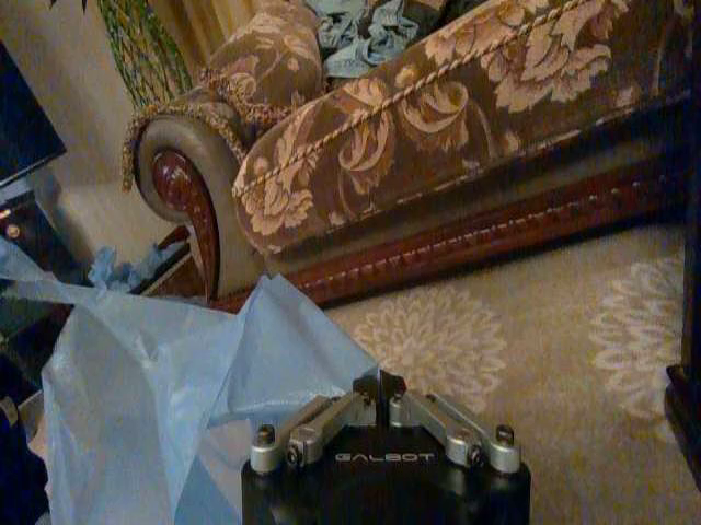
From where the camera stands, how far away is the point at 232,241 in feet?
3.40

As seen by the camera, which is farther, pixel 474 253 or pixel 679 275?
pixel 474 253

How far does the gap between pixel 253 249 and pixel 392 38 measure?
2.407 feet

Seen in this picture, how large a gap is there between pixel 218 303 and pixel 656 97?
1.13 metres

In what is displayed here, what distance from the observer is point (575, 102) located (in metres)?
0.64

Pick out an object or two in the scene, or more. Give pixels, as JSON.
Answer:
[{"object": "garbage bag", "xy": [164, 383]}]

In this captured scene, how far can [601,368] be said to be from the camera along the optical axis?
663mm

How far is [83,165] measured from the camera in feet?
6.68

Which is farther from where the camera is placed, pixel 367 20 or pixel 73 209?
pixel 73 209

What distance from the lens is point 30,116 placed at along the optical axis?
180.9 centimetres

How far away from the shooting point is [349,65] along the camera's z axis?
1209 mm

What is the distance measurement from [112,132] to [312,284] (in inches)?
75.80

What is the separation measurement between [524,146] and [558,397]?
36.4cm

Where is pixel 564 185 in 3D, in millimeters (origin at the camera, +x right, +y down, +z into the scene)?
(464, -141, 784)

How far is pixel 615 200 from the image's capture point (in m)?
0.77

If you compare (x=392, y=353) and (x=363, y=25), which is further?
(x=363, y=25)

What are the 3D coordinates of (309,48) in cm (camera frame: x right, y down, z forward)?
(-14.4, -52.8, 112.6)

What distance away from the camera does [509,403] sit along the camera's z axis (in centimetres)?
70.4
